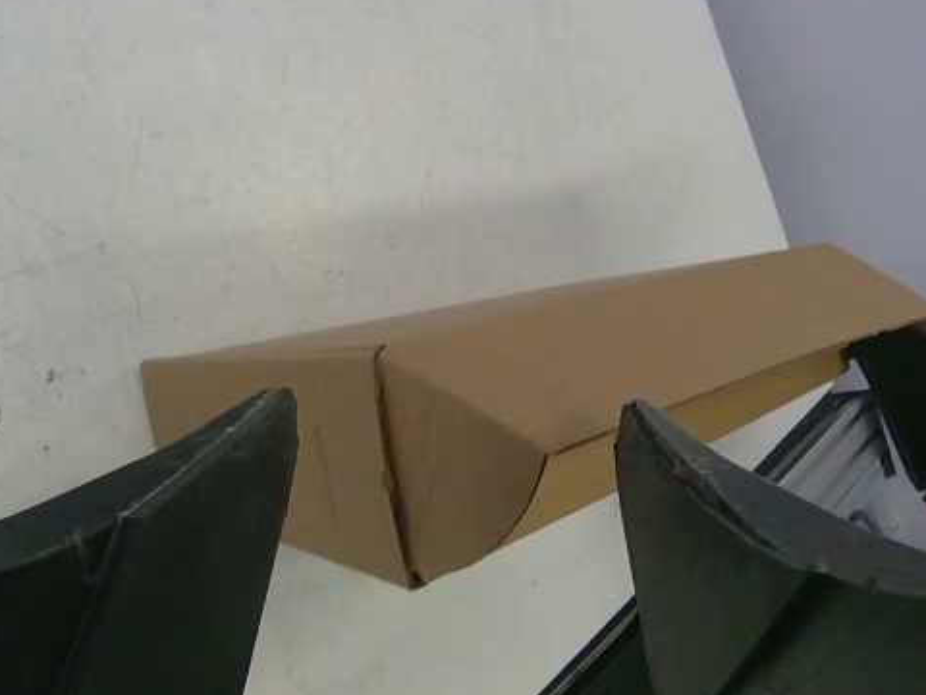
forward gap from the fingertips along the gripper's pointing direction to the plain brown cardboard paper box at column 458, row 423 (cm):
0.9
